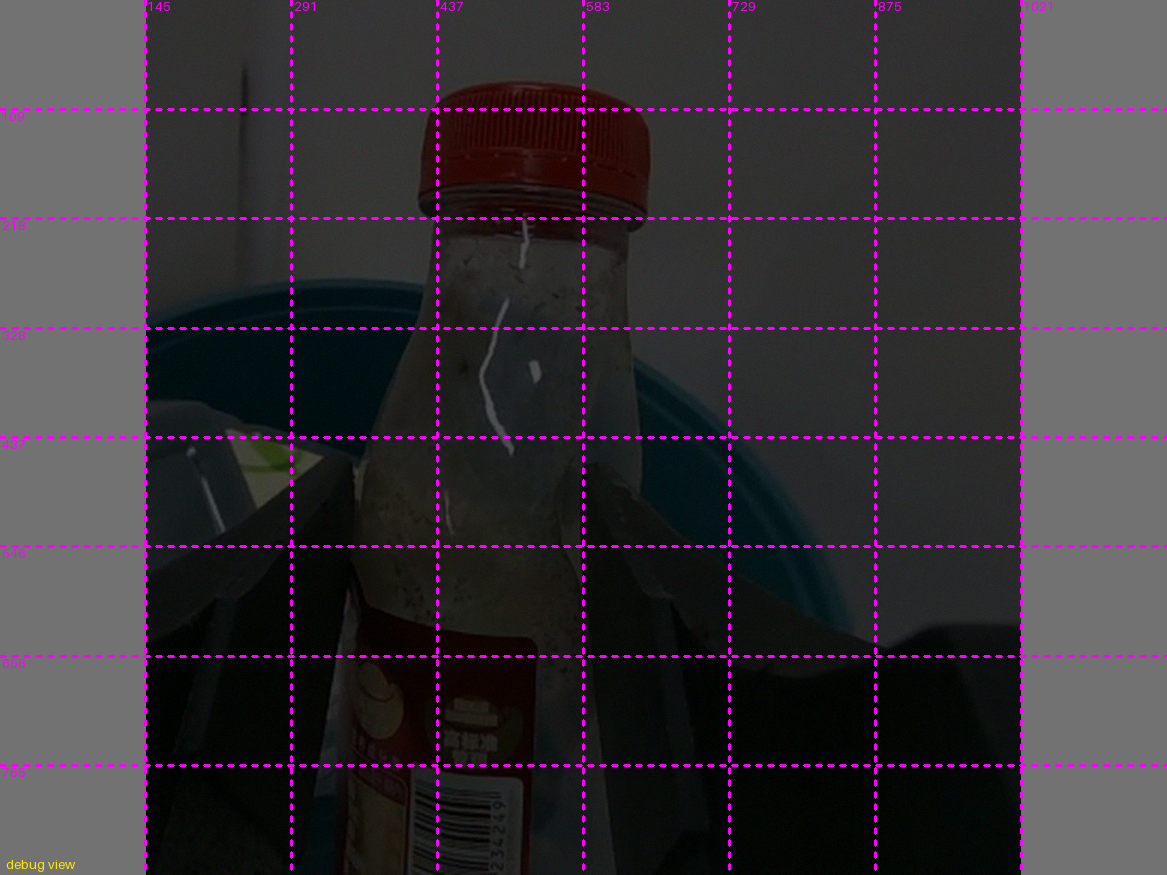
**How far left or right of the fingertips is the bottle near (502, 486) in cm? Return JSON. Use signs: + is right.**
{"right_cm": 0.6}

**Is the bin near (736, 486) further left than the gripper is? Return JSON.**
{"value": false}

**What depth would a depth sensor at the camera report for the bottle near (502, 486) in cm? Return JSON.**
{"value_cm": 12.7}

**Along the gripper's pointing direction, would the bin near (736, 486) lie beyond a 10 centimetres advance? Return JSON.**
{"value": false}

